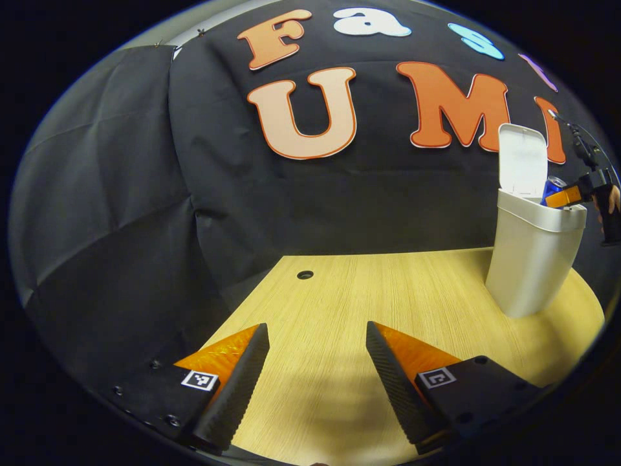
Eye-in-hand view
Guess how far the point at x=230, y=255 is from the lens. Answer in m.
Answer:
Approx. 0.678m.
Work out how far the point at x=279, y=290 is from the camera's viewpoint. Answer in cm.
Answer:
Approx. 56.3cm.
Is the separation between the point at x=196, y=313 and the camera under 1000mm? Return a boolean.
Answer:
True
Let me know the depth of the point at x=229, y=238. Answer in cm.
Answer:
Approx. 66.2cm.
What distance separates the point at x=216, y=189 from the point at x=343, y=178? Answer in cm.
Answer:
Approx. 38.1cm.
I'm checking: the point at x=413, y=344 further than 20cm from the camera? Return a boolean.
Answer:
False
